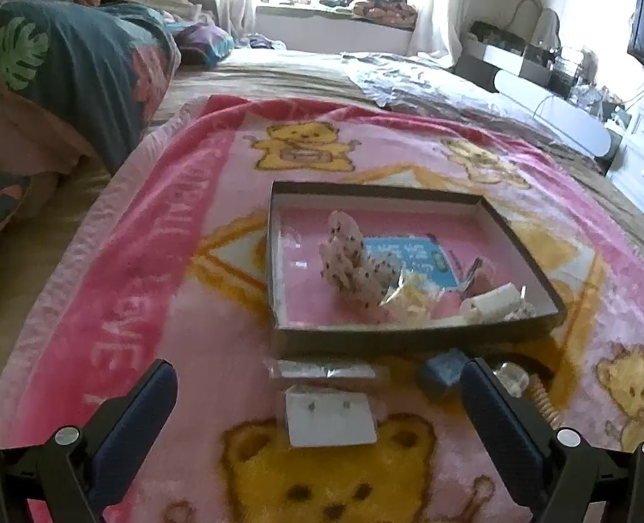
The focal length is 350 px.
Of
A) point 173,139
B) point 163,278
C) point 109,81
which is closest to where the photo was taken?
point 163,278

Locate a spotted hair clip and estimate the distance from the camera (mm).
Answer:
(350, 259), 337 mm

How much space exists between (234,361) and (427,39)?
120.15 inches

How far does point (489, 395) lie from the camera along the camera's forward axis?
88 mm

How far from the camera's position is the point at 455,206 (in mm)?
471

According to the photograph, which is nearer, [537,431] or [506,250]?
[537,431]

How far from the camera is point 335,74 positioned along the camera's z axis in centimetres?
113.2

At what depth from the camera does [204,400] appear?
0.775 feet

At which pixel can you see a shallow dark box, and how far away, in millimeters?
[520, 247], 389 millimeters

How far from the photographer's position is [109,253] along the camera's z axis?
34.3cm

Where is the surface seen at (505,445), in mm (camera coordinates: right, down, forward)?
(50, 49, 75)

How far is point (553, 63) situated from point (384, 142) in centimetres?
228.4

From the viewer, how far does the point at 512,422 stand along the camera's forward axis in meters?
0.07

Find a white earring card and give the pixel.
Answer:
(328,414)

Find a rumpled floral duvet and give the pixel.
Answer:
[33,73]

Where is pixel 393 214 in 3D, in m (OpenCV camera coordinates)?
(0.097, -0.064, 0.460)

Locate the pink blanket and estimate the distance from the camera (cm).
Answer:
[146,304], 30.2 cm

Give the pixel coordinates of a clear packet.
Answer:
[325,370]

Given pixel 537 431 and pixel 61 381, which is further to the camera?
pixel 61 381

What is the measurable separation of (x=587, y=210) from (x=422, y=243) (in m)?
0.50

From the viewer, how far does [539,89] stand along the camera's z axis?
1.70m

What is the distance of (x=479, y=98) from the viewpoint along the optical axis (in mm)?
1236

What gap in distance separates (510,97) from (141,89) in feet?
7.82
